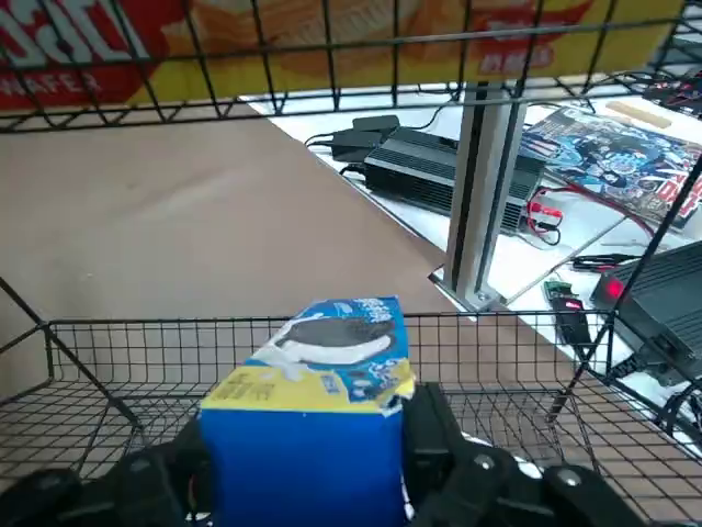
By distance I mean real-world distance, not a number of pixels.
Between the spot at pixel <18, 31> and the spot at pixel <43, 236>, the distance is 698mm.
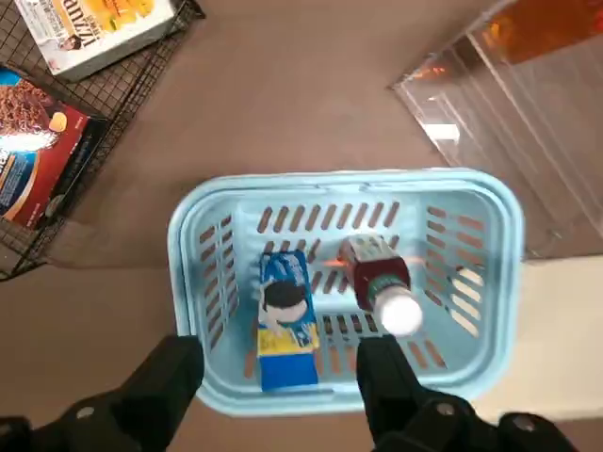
Between the white cap at <397, 311> and the light blue shopping basket at <223, 368>, the distance is 193mm.
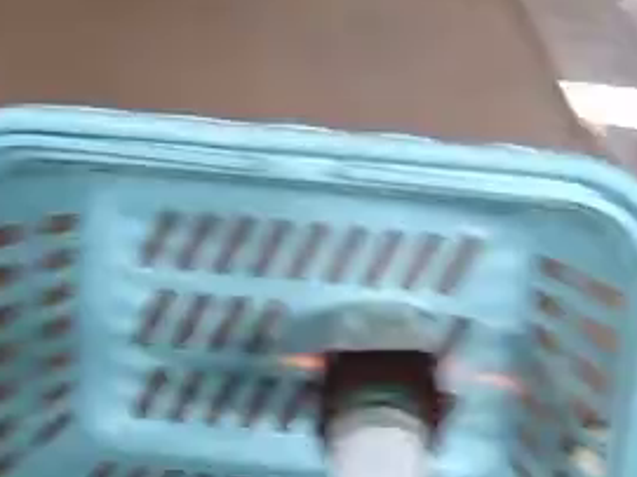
Between the spot at pixel <196, 449> and the Oriental Leaf bottle at <374, 435>, the distance is 234mm.
